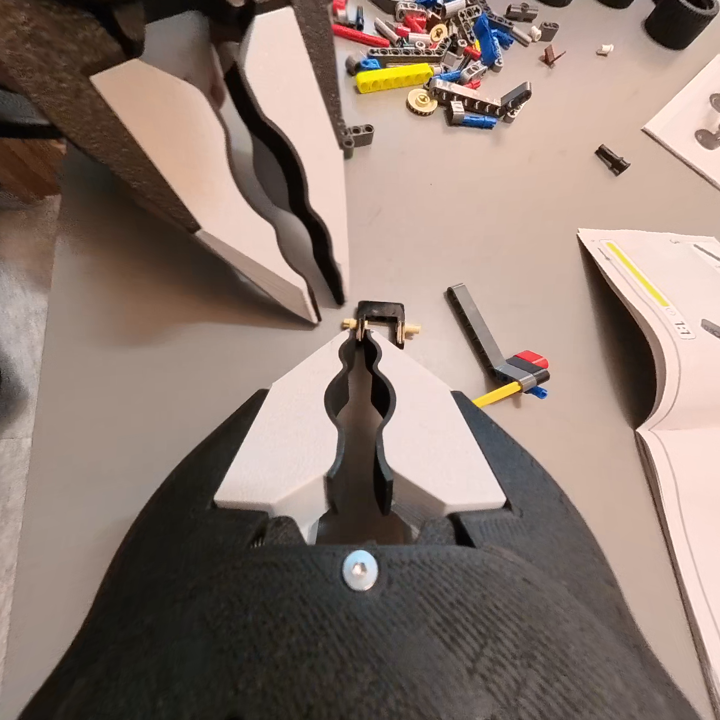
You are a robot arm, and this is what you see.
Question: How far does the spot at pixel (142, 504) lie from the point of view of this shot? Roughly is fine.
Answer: About 12 centimetres.

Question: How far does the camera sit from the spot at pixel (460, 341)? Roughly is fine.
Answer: About 16 centimetres.

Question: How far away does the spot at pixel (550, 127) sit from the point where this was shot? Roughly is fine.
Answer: About 22 centimetres.

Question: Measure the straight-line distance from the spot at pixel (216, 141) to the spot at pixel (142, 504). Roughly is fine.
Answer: About 14 centimetres.

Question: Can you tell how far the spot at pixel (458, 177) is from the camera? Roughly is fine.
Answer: About 19 centimetres.

